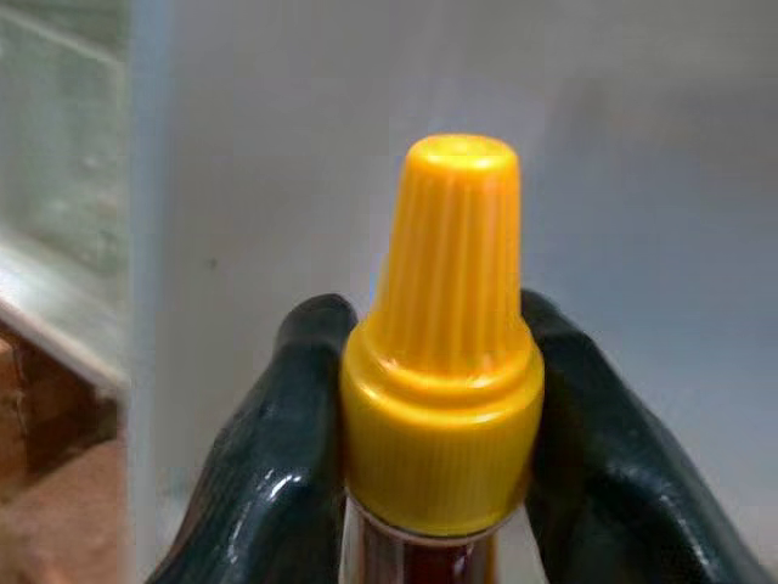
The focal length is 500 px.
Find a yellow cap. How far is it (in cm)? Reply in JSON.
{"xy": [445, 353], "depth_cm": 5.9}
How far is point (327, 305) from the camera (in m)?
0.09
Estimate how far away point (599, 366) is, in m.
0.07
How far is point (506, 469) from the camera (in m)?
0.06
